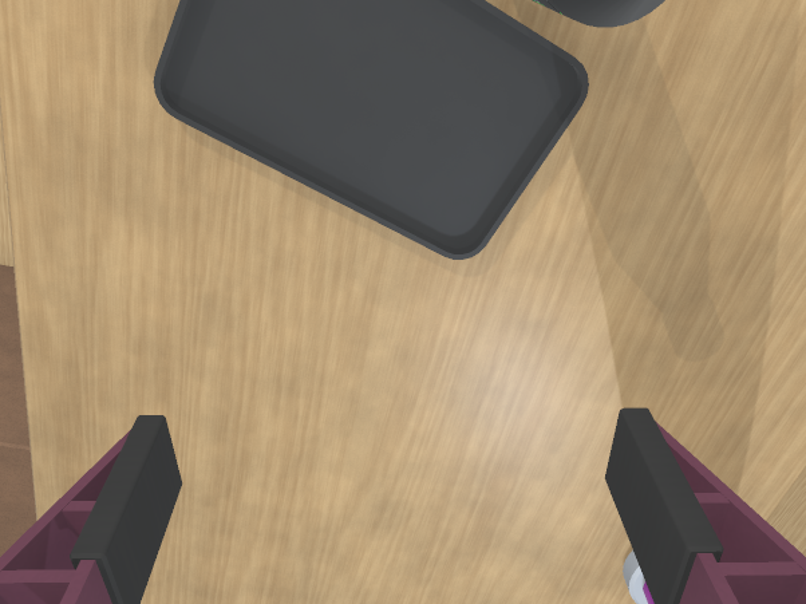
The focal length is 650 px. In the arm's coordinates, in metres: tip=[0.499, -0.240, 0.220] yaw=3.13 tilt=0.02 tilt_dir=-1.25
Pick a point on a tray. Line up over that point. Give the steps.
Tray: pixel (379, 103)
Spot straight below the gripper: (389, 108)
Gap right in the image ≈ -0.006 m
Gap up in the image ≈ 0.003 m
Image right, in the arm's axes = (cos(yaw), sin(yaw)) = (cos(3.13), sin(3.13)) = (-1.000, 0.012)
Image up, in the arm's axes = (-sin(yaw), cos(yaw)) = (-0.012, -1.000)
Move = gap right × image right + gap up × image up = -0.006 × (-1.000, 0.012) + 0.003 × (-0.012, -1.000) = (0.006, -0.003) m
Goal = tip + move = (0.499, -0.240) + (0.006, -0.003) = (0.505, -0.243) m
Length of the move = √(0.006² + (-0.003)²) = 0.007 m
Lined up to begin with (within 0.02 m)? 0.007 < 0.02, so yes
